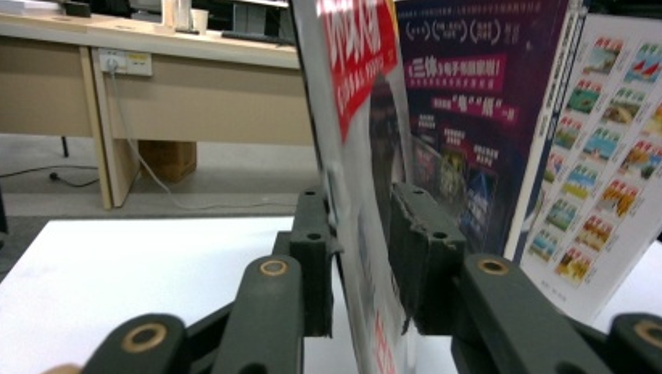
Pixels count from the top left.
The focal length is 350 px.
point (x=556, y=226) ↔ point (x=197, y=21) distance (centimeters): 167
camera-nearest of point (x=556, y=226) and point (x=197, y=21): point (x=556, y=226)
Euclidean point (x=516, y=94)–point (x=577, y=311) (centimeters): 24
point (x=319, y=245) distance to camera (centimeters): 8
deeper of point (x=516, y=94) and point (x=577, y=311): point (x=577, y=311)
